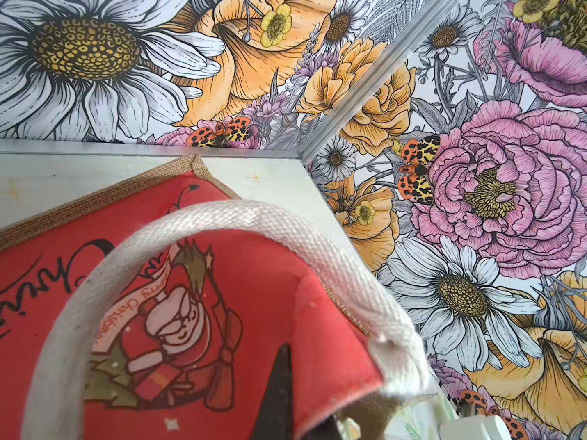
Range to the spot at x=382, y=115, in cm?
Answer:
approximately 69.8 cm
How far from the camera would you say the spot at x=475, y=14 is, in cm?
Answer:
approximately 55.2 cm
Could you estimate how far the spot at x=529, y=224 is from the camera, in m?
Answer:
approximately 0.560 m
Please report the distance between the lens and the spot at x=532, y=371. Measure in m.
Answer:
approximately 0.599 m
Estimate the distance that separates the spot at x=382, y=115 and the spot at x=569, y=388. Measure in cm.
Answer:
approximately 67.2 cm
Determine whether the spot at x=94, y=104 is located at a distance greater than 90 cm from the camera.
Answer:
no
